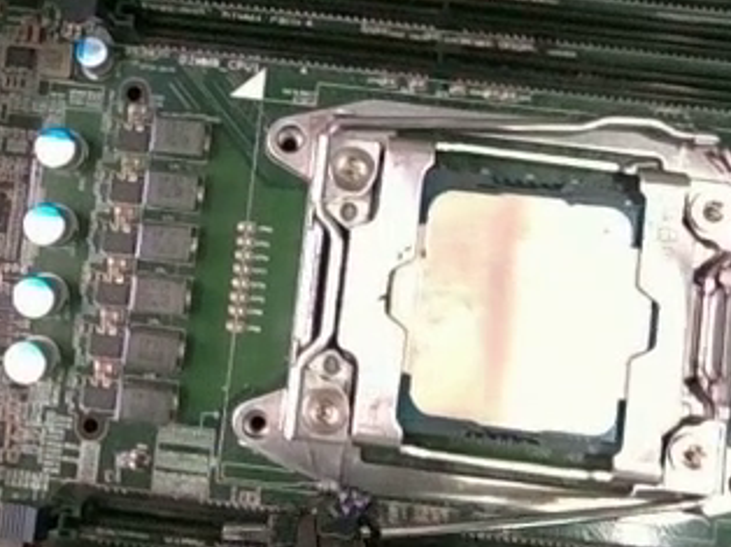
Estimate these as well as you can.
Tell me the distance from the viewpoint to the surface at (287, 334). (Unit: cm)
approximately 18.4 centimeters
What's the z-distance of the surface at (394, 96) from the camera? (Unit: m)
approximately 0.186 meters
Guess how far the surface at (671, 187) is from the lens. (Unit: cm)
approximately 18.5 centimeters
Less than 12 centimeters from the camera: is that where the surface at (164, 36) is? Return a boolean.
false
